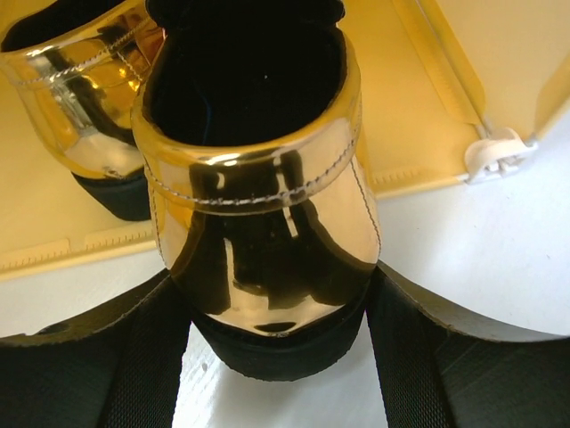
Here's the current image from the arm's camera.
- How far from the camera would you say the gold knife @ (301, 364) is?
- Gold knife not found
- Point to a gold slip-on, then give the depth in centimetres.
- (259, 206), 6.9 centimeters
